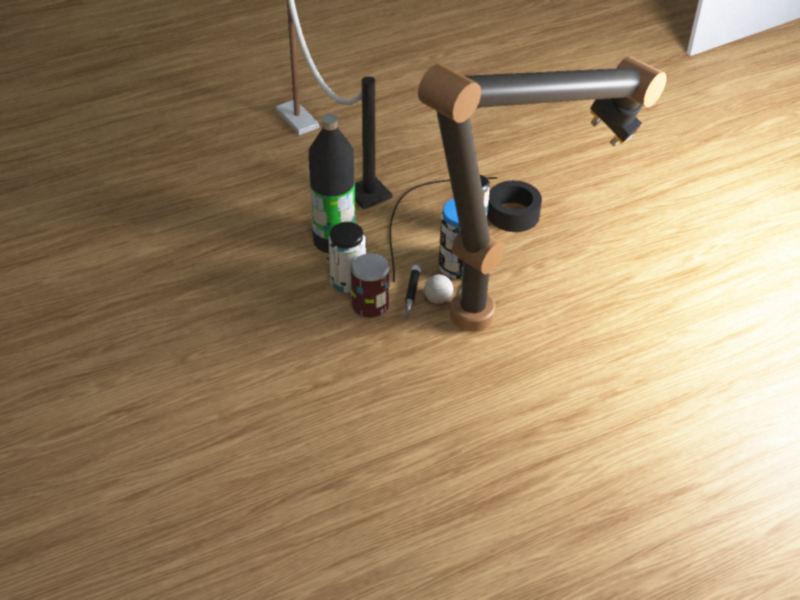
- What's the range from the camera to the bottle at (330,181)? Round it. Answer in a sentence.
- Looking through the camera, the bottle at (330,181) is about 2.2 meters away.
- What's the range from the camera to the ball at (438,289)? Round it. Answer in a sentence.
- Looking through the camera, the ball at (438,289) is about 2.2 meters away.
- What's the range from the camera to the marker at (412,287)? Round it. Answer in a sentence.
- Looking through the camera, the marker at (412,287) is about 2.2 meters away.
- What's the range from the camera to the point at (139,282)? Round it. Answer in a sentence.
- Looking through the camera, the point at (139,282) is about 2.3 meters away.
